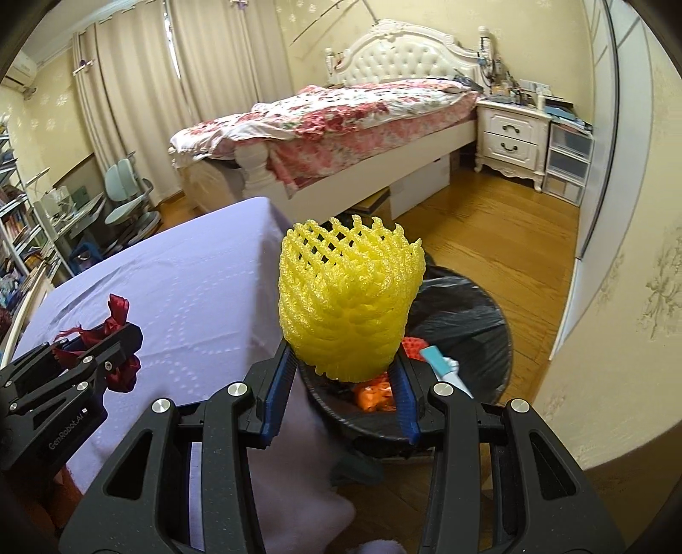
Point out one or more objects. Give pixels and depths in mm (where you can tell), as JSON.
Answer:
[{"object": "wooden floor", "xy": [490, 239], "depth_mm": 1116}, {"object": "yellow foam fruit-net sleeve", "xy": [350, 298]}]

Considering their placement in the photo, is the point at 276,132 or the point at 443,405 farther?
the point at 276,132

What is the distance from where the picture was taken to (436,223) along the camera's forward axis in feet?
4.14

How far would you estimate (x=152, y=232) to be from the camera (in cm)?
192.2

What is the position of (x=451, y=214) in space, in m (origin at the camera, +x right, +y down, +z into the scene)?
(0.584, -0.325, 1.306)

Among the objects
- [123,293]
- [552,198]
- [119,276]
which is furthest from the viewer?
[552,198]

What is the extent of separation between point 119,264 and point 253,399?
1.466 feet

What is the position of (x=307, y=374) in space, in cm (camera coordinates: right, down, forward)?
(-4.0, 11.4, 28.5)

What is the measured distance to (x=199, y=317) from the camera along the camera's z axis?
20.2 cm

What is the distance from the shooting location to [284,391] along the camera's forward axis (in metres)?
0.09

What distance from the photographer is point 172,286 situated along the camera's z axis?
0.807 ft

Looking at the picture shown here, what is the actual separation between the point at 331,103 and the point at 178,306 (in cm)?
98.0

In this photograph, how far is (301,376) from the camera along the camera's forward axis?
280 millimetres

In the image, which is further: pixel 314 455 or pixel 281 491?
pixel 314 455

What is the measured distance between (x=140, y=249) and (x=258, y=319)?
12.80 inches

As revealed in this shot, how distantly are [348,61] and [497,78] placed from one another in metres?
1.63

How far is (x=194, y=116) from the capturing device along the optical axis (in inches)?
84.41

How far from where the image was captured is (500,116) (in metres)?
1.27
